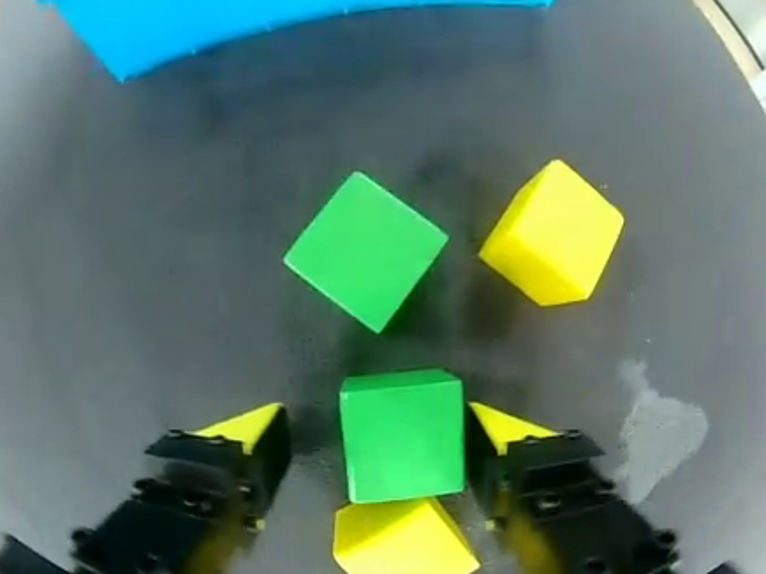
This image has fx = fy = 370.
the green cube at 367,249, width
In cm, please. Maybe 2.8 cm.
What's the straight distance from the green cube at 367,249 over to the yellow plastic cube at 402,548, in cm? The distance is about 7.4 cm.
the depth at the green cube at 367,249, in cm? The green cube at 367,249 sits about 8.7 cm away.
